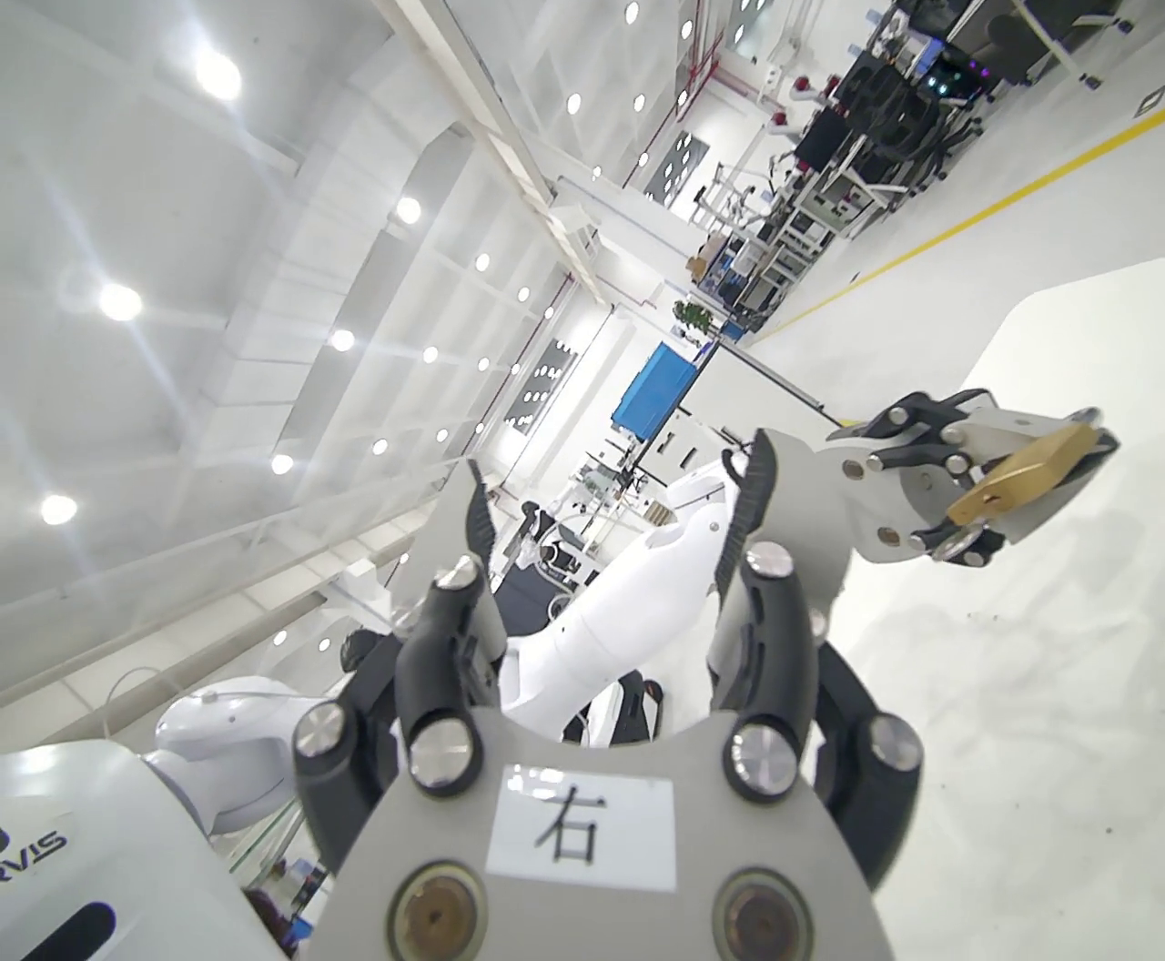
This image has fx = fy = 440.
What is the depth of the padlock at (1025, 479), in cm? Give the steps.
Actual span ≈ 1.7 cm
Edges: (1011, 455), (1036, 498)
Span in pixels = √((1036 - 1011)² + (498 - 455)²) = 50 px
Distance from the camera = focal length × actual span / span in pixels = 440 × 1.7 / 50 = 15.0 cm
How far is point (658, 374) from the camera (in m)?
1.955
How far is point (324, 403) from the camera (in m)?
3.760
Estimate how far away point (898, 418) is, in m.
0.203
